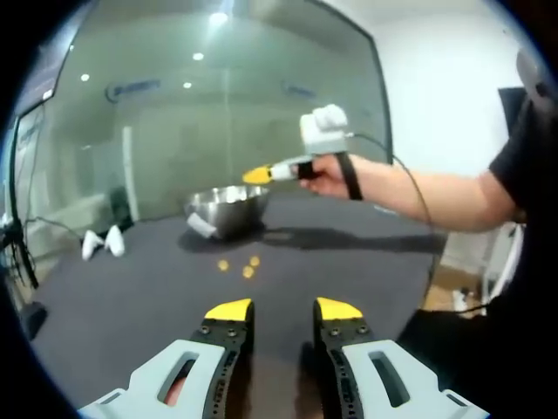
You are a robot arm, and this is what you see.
depth reading for the stainless steel bowl at (228, 208): 300 mm
depth reading for the spot at pixel (171, 177): 607 mm
depth reading for the spot at pixel (380, 91): 1104 mm
